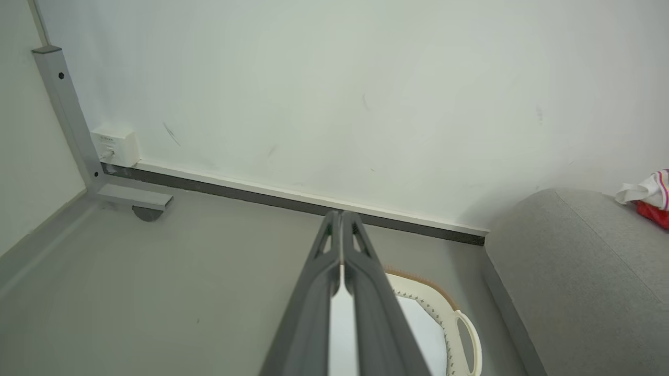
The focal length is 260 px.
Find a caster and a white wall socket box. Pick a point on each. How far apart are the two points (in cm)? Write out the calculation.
Caster: pixel (148, 214), depth: about 63.2 cm
White wall socket box: pixel (113, 147), depth: about 63.9 cm
Difference in the image plane: about 20.0 cm
Depth difference = 63.9 - 63.2 = 0.7 cm
Total distance = sqrt(difference in the image plane^2 + depth difference^2) = sqrt(20.0^2 + 0.7^2) = 20.0 cm
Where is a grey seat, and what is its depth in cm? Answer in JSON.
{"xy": [585, 271], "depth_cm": 43.4}
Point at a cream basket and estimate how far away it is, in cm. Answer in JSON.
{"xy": [445, 324], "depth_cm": 48.3}
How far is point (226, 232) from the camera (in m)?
0.680
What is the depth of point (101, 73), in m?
0.575
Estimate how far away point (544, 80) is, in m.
0.554
